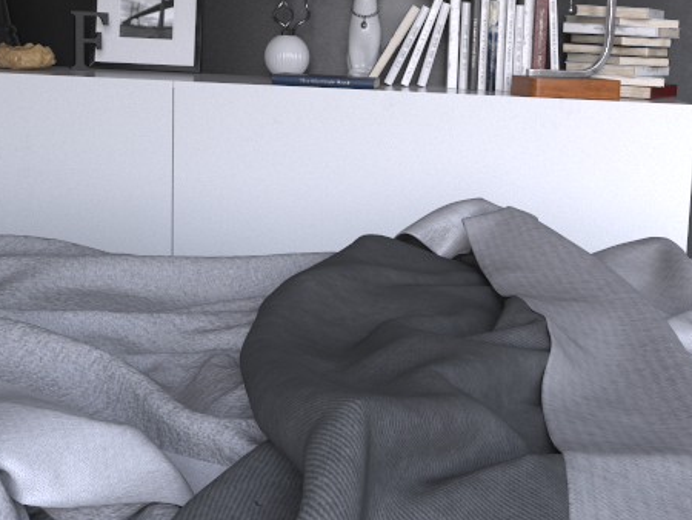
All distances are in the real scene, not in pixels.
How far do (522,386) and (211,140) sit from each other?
2588 millimetres

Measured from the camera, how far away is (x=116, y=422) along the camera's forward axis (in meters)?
1.22

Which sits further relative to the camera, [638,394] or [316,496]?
[638,394]

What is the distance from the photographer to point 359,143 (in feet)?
12.7

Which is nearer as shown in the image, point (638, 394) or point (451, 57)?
point (638, 394)

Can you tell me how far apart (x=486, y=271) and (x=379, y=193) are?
1.85 m

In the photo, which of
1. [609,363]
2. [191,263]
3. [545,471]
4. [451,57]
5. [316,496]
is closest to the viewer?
[316,496]

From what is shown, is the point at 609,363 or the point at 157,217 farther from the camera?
the point at 157,217

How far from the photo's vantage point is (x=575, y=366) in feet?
4.99

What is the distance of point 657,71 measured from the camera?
4169 millimetres

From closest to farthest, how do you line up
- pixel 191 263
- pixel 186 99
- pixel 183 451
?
pixel 183 451
pixel 191 263
pixel 186 99

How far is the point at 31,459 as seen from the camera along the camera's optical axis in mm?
1099

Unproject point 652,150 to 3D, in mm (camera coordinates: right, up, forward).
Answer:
(876, 316, 3836)

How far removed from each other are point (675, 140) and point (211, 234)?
135cm

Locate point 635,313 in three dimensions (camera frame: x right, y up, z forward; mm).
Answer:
(381, -70, 1765)

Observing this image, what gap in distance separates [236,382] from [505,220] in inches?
34.1

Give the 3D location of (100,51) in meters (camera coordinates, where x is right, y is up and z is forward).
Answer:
(-0.76, 0.65, 4.39)

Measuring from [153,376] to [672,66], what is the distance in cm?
321

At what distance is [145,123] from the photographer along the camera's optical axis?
152 inches

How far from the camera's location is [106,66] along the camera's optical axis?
4.39 meters

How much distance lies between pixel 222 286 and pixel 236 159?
1873mm

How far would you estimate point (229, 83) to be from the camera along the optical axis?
385cm

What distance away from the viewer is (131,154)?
3888 mm
